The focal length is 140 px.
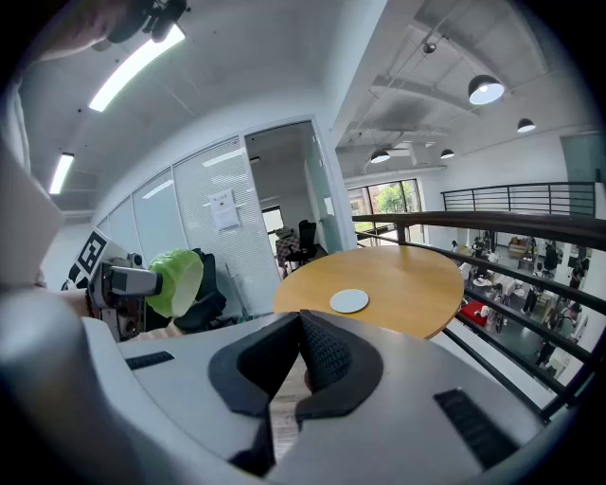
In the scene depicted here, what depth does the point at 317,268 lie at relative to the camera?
1.008 metres

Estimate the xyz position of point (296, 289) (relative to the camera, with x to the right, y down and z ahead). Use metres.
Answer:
(-0.035, 0.287, 0.761)

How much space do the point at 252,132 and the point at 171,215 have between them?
154.0 cm

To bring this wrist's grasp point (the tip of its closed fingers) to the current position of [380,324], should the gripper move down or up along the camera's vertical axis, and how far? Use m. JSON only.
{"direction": "down", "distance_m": 0.212}

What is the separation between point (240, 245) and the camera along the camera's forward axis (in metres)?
1.659

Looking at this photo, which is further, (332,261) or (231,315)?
(231,315)

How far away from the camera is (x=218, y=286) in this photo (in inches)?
65.67

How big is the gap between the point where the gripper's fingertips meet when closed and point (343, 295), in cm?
53.7

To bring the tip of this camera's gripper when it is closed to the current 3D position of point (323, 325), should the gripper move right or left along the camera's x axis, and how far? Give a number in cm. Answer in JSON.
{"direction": "right", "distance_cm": 2.1}

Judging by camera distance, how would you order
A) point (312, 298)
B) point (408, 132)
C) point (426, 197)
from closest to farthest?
1. point (312, 298)
2. point (408, 132)
3. point (426, 197)

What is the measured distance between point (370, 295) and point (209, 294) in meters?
1.487

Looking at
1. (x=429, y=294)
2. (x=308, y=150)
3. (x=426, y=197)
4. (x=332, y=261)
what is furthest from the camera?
(x=426, y=197)

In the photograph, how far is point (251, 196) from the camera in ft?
5.289

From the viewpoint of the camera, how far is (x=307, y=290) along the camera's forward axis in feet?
2.363

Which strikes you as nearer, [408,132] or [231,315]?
[231,315]

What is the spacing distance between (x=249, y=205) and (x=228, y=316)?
5.132 ft

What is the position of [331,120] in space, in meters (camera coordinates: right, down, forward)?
(0.353, -1.441, 1.445)

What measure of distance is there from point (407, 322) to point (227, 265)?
1.841 meters

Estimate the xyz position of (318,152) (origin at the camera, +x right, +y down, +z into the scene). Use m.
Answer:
(0.200, -1.102, 1.685)

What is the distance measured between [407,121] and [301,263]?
17.444 feet

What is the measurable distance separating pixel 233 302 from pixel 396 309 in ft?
6.322

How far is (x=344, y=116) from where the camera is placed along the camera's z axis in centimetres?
131.9

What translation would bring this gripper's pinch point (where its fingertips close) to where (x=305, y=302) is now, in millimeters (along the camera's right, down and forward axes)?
(17, 239, 500)

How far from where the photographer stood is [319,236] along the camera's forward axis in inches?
177.81

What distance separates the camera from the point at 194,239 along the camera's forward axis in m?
1.586

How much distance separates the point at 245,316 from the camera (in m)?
1.651
